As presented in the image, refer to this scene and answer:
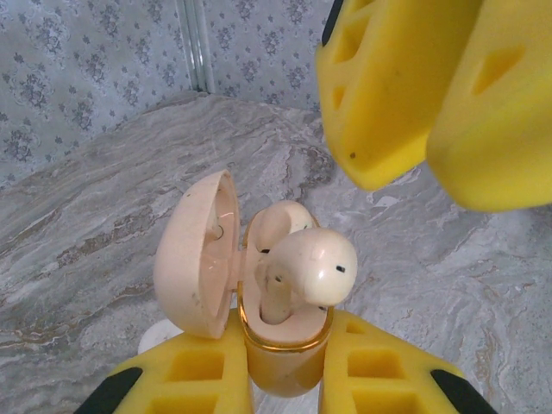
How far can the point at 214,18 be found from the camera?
0.728m

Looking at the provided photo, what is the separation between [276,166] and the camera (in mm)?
512

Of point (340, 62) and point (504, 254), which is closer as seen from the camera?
point (340, 62)

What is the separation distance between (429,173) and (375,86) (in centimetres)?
48.1

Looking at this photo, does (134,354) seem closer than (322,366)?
No

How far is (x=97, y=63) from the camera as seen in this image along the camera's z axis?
1.907 ft

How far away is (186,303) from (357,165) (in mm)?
44

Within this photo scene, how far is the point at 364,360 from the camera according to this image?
7.5 centimetres

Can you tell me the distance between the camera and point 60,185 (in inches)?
18.81

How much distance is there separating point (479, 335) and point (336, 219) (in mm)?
188

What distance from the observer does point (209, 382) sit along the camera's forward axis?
0.065 m

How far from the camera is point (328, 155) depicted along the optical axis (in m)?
0.534

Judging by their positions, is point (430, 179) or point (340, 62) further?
point (430, 179)

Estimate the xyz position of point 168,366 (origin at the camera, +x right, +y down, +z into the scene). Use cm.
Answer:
(-2.2, 3.3, 6.9)

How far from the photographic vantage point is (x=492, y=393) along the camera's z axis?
0.855ft

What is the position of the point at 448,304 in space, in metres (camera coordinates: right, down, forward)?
(0.167, 0.093, 0.323)

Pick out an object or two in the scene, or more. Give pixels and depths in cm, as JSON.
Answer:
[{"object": "table", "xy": [103, 198], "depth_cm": 45.4}, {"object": "charging case", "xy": [285, 345], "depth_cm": 7.3}]

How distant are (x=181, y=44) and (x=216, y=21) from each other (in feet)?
0.304
